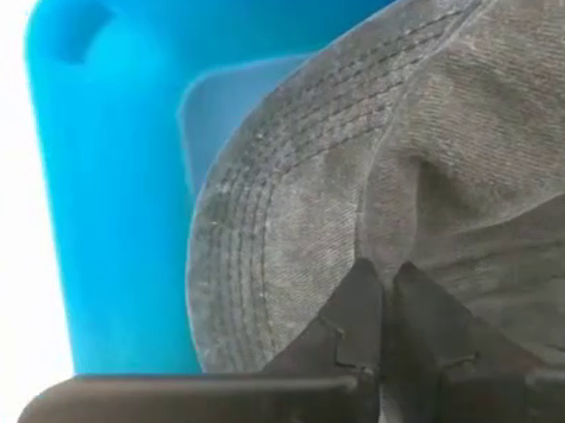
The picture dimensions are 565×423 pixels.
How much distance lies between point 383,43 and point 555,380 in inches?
3.59

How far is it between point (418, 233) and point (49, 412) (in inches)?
3.53

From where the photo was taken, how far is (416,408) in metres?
0.074

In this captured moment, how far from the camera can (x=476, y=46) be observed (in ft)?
0.319

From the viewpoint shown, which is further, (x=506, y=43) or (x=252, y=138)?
(x=252, y=138)

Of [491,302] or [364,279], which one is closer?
[364,279]

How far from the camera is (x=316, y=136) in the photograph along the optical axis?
0.373 feet

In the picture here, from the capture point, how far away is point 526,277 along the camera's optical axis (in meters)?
0.122

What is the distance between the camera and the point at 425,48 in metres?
0.105

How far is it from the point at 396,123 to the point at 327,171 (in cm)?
2.0

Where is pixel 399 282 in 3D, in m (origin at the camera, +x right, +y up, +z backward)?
(0.023, -0.014, -0.089)

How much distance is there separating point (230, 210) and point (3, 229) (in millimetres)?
139

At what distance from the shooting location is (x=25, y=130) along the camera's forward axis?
0.207m

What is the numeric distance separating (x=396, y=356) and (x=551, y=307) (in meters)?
0.069

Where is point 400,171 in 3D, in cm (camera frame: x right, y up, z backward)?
(2.7, 0.9, -10.3)

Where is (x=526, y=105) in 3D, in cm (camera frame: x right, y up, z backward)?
(5.6, 2.4, -9.7)

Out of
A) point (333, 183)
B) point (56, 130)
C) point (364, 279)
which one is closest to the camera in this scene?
point (364, 279)

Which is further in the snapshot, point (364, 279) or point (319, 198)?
point (319, 198)

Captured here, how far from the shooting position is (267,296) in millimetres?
119

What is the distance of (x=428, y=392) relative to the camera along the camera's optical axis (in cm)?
6.7

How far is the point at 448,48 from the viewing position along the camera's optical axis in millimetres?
100

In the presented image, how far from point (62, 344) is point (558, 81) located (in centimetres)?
21.1

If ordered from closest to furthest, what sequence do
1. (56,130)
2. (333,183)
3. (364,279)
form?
(364,279) → (333,183) → (56,130)
